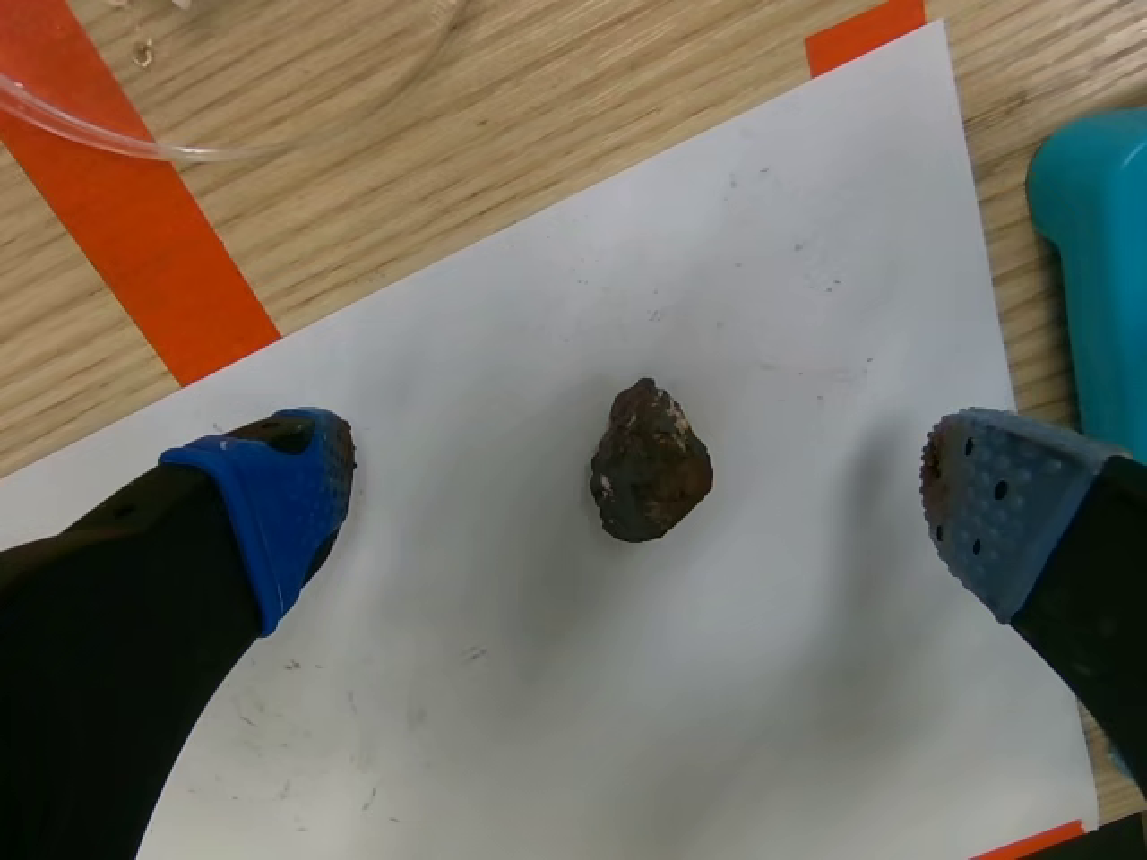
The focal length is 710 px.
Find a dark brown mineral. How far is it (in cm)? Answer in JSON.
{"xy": [649, 464], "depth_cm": 11.3}
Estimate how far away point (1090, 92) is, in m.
0.116
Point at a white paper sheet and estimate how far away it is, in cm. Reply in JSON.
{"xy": [536, 715], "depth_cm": 15.7}
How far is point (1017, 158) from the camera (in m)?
0.119
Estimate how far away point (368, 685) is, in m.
0.149
